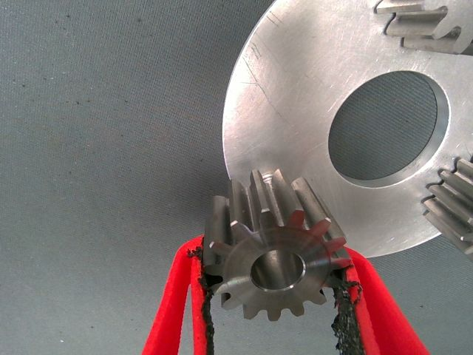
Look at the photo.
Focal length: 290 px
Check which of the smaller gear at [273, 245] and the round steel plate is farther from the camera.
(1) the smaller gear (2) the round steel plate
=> 2
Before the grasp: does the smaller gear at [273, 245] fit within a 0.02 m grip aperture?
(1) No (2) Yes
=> 1
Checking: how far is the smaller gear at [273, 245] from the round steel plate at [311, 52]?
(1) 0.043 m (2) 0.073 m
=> 2
